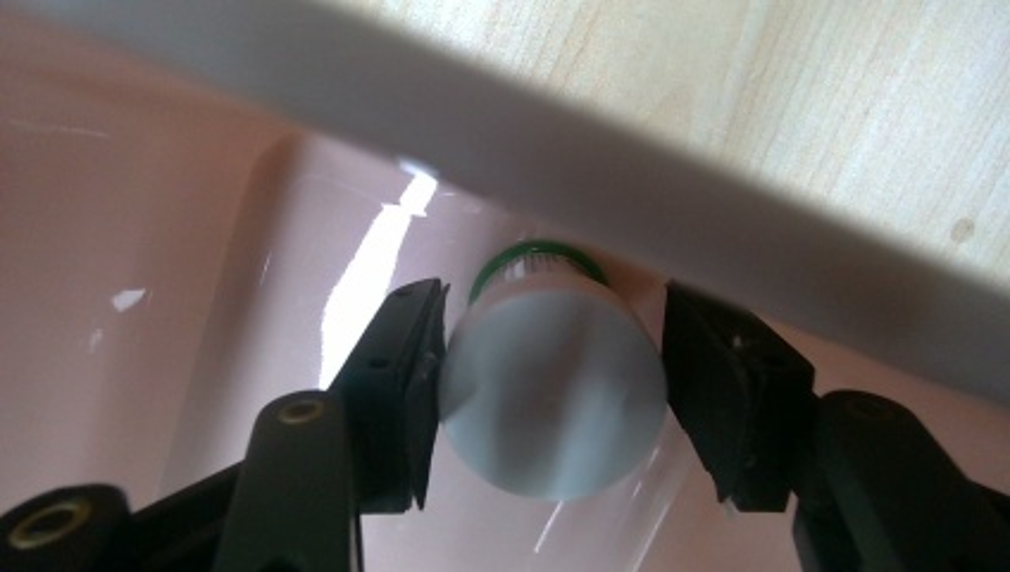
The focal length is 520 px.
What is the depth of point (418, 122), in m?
0.13
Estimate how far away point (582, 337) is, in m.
0.08
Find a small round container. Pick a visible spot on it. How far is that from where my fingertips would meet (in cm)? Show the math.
Where the fingertips would meet: pixel (549, 320), depth ≈ 11.4 cm
Small round container: pixel (551, 387), depth ≈ 8.1 cm
Ahead = object depth - fingertip depth = 8.1 - 11.4 = -3.3 cm
Right of the fingertips ≈ -0.2 cm
Down from the fingertips ≈ 0.8 cm
Total distance = √(ahead² + right² + down²) = √((-3.3)² + (-0.2)² + 0.8²) = 3.4 cm
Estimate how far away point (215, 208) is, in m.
0.14
